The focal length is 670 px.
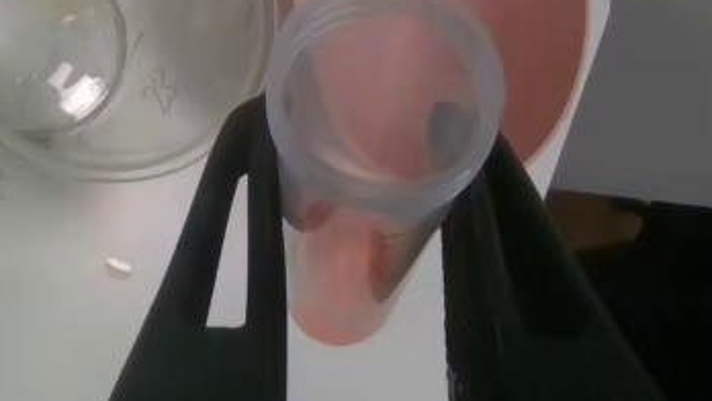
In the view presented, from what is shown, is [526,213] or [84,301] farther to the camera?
[84,301]

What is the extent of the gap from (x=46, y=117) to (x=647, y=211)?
0.858m

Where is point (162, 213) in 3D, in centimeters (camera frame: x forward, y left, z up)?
(25.9, 7.7, -0.5)

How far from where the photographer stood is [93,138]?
0.239 m

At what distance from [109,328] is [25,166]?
7.0cm

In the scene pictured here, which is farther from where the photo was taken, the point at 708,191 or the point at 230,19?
the point at 708,191

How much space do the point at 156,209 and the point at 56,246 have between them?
4.0 centimetres

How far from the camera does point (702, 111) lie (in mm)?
562

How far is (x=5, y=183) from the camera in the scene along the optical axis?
0.730ft

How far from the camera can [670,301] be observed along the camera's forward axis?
33.56 inches

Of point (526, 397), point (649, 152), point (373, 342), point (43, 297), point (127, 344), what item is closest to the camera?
point (526, 397)

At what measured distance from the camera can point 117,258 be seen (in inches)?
9.87

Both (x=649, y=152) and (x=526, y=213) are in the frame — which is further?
(x=649, y=152)

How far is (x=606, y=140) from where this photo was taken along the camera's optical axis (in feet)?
2.275

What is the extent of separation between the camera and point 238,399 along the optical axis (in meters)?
0.074

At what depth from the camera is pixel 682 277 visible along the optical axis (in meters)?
0.853

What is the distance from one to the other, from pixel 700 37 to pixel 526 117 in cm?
25.2

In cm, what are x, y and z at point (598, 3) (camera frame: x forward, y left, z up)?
(41.2, -14.8, 12.2)

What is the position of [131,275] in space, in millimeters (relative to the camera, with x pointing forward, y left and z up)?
(255, 87, -29)

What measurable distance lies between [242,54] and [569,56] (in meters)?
0.139

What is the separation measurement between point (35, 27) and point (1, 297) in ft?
0.314

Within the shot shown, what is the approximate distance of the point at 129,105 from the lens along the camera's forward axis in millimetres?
245

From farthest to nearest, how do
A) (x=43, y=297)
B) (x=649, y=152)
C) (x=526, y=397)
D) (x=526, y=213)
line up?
(x=649, y=152)
(x=43, y=297)
(x=526, y=213)
(x=526, y=397)
